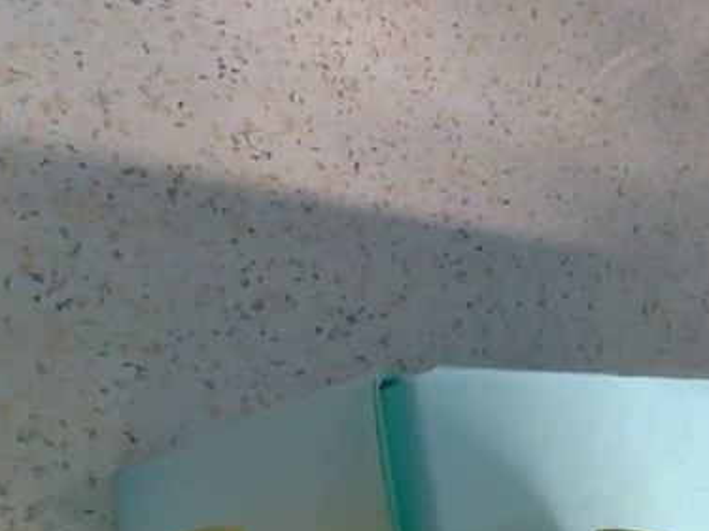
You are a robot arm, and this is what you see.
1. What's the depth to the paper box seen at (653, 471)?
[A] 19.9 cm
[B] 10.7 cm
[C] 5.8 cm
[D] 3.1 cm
[B]
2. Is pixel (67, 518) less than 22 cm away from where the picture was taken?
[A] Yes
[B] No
[A]
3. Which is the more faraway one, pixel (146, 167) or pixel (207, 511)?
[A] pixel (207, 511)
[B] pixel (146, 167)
[B]
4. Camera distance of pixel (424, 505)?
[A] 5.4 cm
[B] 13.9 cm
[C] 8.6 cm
[C]
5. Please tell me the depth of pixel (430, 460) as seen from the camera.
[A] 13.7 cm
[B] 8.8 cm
[B]
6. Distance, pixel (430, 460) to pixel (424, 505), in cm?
0.5 cm
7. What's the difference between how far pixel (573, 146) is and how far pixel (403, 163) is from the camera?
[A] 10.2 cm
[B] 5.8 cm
[B]
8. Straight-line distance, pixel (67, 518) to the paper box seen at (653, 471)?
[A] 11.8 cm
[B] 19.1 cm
[A]
